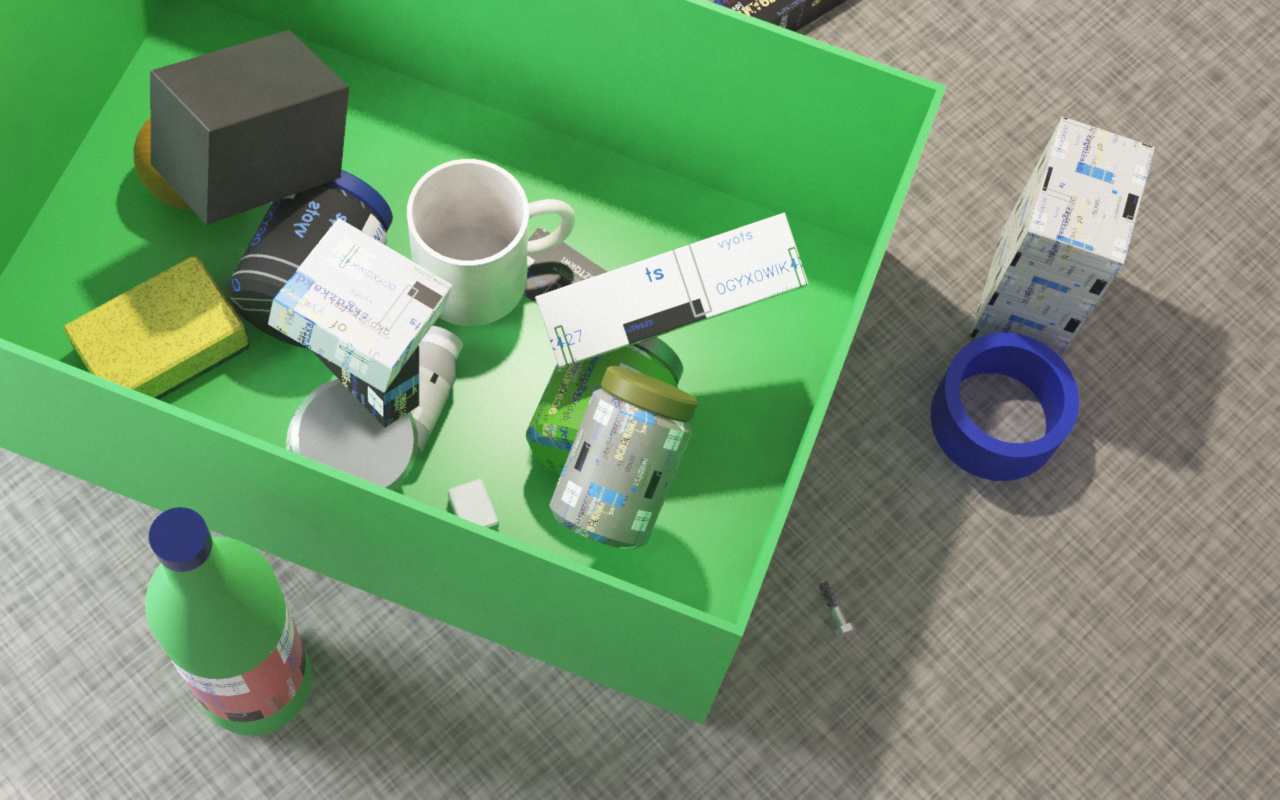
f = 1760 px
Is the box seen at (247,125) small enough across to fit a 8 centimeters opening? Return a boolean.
False

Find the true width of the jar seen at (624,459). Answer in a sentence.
I'd put it at 6.7 centimeters.

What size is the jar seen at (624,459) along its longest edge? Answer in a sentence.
I make the jar seen at (624,459) about 10.9 centimeters.

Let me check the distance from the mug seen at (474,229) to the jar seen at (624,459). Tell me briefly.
Estimated: 29.5 centimeters.

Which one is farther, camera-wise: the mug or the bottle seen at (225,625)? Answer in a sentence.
The more distant is the mug.

